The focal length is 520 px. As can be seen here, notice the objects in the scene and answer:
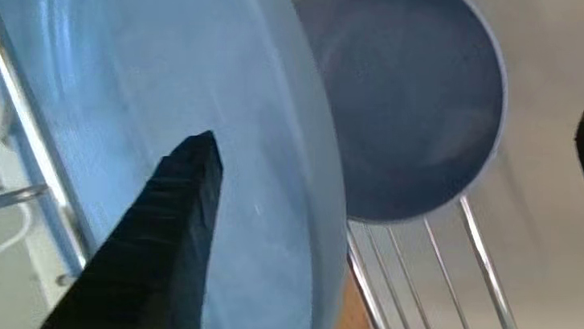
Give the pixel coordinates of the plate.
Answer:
(156, 69)

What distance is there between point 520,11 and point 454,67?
123 mm

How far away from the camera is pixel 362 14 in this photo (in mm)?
255

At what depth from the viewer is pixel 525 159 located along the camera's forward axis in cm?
34.1

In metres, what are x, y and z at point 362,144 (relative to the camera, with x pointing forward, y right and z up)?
(0.280, 0.038, 0.011)

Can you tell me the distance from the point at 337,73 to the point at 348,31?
0.080ft

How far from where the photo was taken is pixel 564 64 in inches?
11.72

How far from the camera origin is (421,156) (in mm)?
251

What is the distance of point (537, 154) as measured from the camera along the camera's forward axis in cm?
33.2

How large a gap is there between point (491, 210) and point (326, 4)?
212 millimetres

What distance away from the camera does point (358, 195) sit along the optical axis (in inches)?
10.64

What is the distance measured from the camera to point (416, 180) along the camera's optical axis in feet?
0.821

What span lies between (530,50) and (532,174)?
84 millimetres

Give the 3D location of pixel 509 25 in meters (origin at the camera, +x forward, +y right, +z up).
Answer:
(0.321, 0.140, 0.090)

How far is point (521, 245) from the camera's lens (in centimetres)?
36.5

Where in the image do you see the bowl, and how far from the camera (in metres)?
(413, 92), 0.250 metres
